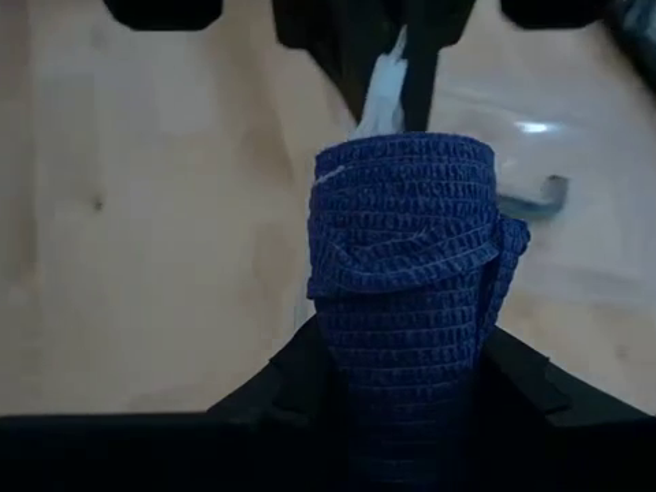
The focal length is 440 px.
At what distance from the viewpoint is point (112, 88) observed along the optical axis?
35.5 cm

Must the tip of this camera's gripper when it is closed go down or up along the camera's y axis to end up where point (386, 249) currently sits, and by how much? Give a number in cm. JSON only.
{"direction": "up", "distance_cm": 1.9}

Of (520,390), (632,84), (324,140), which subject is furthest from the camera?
(632,84)

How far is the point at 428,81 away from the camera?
0.14m

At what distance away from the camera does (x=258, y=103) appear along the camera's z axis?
1.174 ft

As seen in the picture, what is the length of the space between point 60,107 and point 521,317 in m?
0.37

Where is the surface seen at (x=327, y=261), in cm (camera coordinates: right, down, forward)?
(0.0, 0.3, 8.0)

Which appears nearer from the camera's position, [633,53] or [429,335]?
[429,335]

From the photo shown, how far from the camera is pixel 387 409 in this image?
7.6cm

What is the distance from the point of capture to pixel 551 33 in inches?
16.60

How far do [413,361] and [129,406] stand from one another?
0.23 metres

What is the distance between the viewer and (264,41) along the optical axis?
0.39 m

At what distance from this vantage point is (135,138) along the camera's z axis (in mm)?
336

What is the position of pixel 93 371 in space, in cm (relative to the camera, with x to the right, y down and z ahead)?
(-13.6, 7.3, 26.4)

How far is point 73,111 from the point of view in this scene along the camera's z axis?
342 mm

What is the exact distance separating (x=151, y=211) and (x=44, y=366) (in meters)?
0.11

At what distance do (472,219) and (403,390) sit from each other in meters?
0.03

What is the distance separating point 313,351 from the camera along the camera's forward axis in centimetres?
7.8

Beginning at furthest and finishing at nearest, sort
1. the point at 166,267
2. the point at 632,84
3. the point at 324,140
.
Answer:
the point at 632,84 > the point at 324,140 > the point at 166,267

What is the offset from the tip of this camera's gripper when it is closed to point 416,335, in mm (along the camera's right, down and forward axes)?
(-2, -4, -34)

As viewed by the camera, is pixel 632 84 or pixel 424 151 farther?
pixel 632 84

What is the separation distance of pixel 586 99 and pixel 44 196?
444 millimetres

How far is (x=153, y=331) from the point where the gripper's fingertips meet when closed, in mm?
211

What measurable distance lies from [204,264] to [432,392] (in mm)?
244

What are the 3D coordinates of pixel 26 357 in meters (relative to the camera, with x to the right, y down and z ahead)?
(-0.174, 0.065, 0.265)

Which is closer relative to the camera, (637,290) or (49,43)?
(637,290)

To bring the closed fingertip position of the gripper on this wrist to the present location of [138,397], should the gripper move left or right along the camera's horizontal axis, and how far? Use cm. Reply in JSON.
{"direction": "left", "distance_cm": 12.5}
